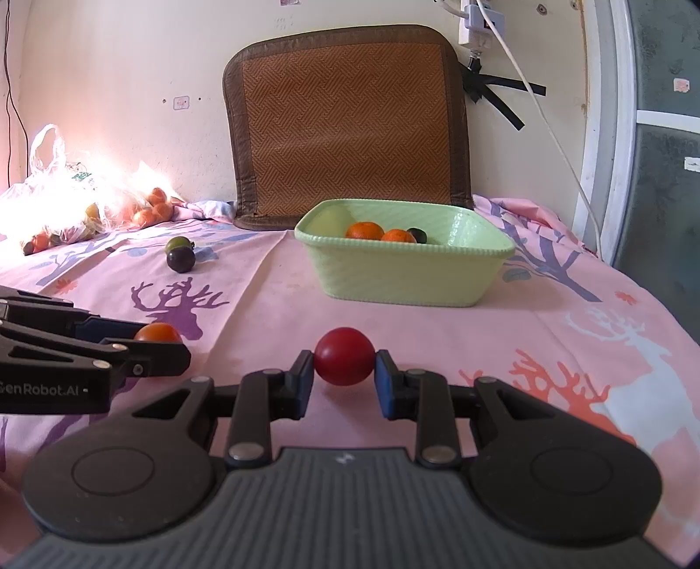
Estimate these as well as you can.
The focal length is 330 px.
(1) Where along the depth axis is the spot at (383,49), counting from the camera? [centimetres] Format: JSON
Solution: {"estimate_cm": 41.2}
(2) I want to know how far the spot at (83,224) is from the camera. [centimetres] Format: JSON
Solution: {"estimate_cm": 41.0}
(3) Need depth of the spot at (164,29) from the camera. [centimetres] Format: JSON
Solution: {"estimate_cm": 40.2}
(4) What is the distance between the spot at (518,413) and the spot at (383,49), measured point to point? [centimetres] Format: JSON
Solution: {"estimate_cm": 52.2}
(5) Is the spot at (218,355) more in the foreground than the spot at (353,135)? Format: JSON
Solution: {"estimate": true}
